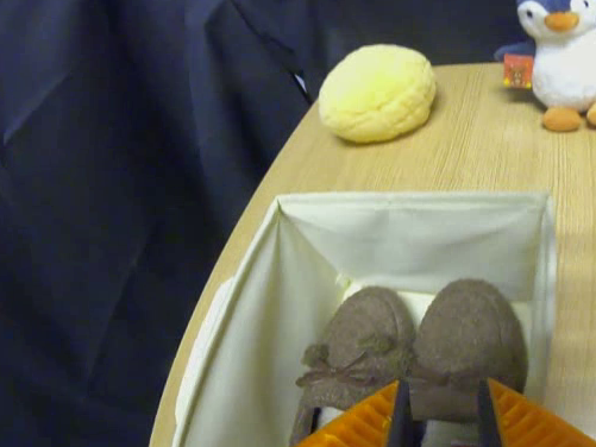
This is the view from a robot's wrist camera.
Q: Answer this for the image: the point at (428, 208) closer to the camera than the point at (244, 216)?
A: Yep
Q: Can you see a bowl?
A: Nope
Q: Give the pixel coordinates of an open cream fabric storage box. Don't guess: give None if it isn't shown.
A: (264, 321)
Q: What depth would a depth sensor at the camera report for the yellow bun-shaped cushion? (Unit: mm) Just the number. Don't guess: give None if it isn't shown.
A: 482
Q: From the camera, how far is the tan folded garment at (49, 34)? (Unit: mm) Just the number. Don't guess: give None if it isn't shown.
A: None
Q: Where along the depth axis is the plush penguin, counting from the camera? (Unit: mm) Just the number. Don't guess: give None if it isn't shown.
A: 340
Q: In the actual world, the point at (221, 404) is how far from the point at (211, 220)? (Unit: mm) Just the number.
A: 896
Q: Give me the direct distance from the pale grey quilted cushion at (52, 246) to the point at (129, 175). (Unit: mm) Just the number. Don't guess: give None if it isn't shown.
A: None
